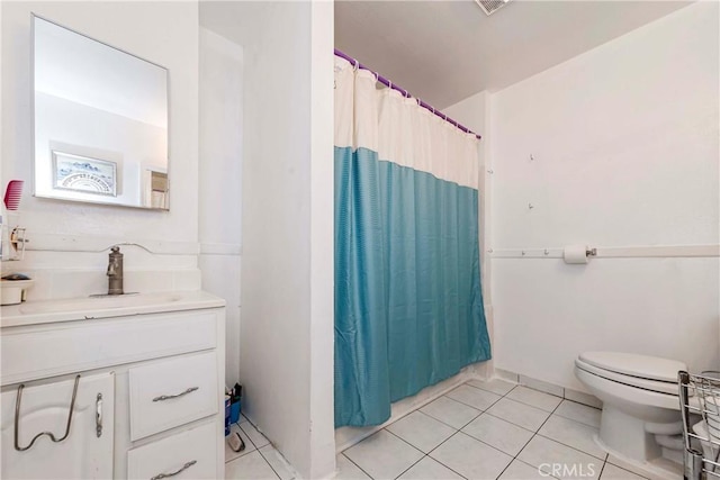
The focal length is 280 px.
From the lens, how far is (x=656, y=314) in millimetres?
1534

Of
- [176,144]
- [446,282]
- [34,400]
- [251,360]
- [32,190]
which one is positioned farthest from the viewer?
[446,282]

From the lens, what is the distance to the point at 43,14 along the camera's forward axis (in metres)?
1.04

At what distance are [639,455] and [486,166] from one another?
184 centimetres

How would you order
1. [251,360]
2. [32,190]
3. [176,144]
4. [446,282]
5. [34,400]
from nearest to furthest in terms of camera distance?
[34,400]
[32,190]
[176,144]
[251,360]
[446,282]

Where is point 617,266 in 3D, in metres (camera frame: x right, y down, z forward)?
(1.53, 0.16, 1.66)

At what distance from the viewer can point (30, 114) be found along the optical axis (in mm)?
1002

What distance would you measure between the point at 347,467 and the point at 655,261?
192 centimetres

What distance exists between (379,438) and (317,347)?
0.70 metres

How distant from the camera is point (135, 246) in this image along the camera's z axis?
1177 mm

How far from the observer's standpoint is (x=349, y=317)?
1298mm

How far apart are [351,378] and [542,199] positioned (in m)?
1.74

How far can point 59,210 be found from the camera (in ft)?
3.44

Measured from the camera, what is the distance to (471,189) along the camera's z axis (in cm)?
213

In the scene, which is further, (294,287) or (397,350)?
(397,350)

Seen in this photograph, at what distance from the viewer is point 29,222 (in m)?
1.00

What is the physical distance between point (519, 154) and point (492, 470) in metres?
1.96

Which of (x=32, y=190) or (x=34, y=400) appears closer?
(x=34, y=400)

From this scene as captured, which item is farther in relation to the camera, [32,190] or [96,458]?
[32,190]

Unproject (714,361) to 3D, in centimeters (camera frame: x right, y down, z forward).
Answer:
(174, 60, 137)

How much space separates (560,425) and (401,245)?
1.31 m

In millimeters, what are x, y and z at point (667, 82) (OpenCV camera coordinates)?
(1693, -866, 1539)

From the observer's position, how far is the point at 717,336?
1378 millimetres
